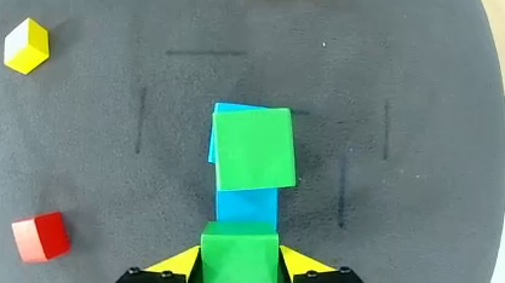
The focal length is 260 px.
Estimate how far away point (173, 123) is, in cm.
15.0
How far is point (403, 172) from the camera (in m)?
0.151
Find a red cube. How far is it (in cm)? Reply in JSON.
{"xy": [40, 235], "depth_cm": 11.8}
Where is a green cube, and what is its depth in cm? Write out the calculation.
Location: (253, 140)
Endpoints: (252, 111), (256, 188)
Apparent span = √((256 − 252)² + (188 − 111)²) = 77 px
True span ≈ 2.9 cm
Distance = focal length × true span ÷ apparent span = 260 × 2.9 ÷ 77 = 9.8 cm
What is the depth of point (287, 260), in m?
0.087
